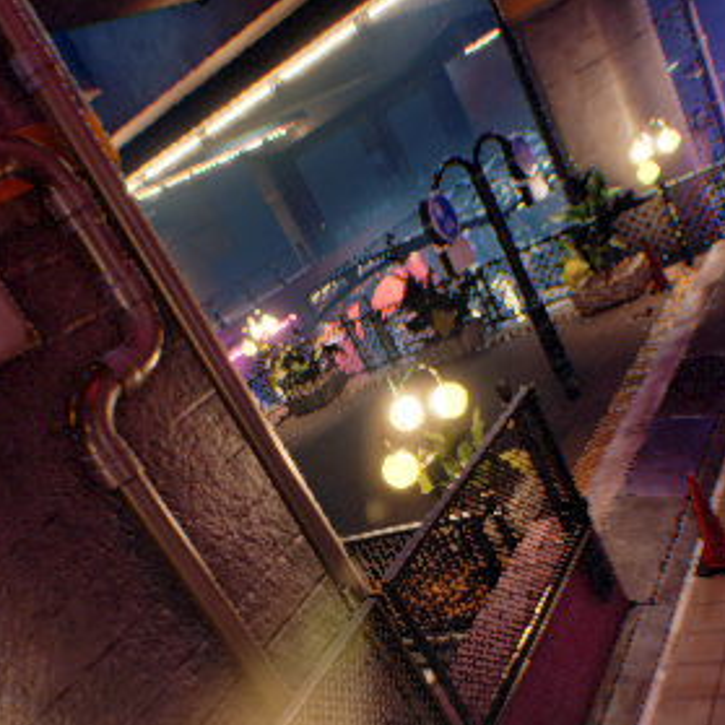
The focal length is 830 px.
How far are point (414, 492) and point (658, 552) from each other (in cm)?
432

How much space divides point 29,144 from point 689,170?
14.5 m

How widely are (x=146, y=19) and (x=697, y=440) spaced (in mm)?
13951

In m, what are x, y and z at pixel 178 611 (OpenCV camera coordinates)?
(-1.16, 1.59, 5.03)

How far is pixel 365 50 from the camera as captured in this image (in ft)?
166

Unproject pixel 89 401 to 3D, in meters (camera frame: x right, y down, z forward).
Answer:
(-1.52, 0.26, 4.71)

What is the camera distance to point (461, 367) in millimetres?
15515

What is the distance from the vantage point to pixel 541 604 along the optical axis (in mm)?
5164

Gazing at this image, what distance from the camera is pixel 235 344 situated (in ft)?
121

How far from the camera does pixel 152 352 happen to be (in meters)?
5.13

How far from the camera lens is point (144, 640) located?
4.78m

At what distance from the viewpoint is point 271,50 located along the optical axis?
18.5 metres

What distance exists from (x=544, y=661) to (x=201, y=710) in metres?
2.30

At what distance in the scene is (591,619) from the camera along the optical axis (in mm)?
5986

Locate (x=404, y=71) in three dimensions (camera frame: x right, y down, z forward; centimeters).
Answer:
(232, -1515, 5025)

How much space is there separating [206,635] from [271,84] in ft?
53.6

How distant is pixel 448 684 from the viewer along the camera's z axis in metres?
4.15
